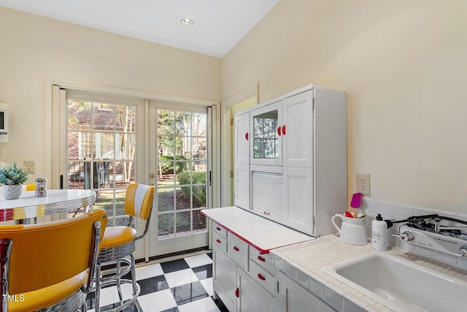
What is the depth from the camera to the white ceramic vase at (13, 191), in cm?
160.8
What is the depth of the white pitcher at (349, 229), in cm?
130.7
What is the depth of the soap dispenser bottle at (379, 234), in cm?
121.2
